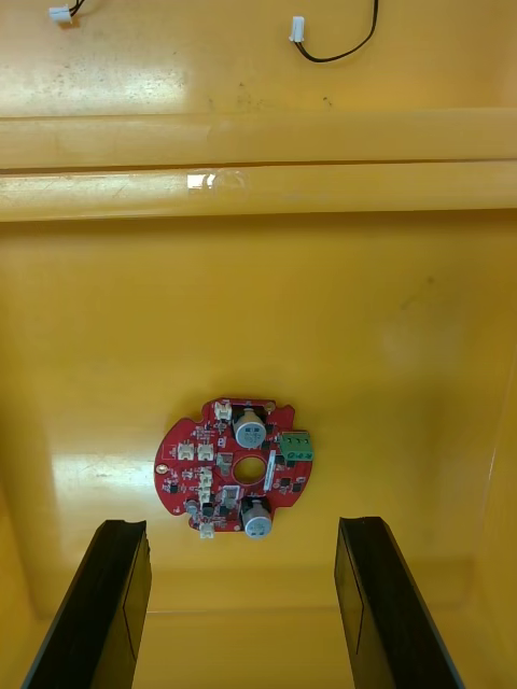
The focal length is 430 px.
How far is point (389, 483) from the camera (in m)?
0.258
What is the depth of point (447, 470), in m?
0.256
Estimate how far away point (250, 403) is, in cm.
22.9
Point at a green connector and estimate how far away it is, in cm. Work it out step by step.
Position in the image: (298, 446)
Edges: (280, 446), (311, 446)
Size in pixels = 311 - 280 = 31 px
True size: about 1.8 cm
Distance = focal length * true size / size in pixels = 430 * 1.8 / 31 = 25.0 cm
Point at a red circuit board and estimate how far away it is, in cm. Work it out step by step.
Position in the image: (180, 487)
Edges: (156, 490), (279, 446)
Size in pixels = sqrt((279 - 156)^2 + (490 - 446)^2) = 131 px
True size: about 7.4 cm
Distance = focal length * true size / size in pixels = 430 * 7.4 / 131 = 24.3 cm
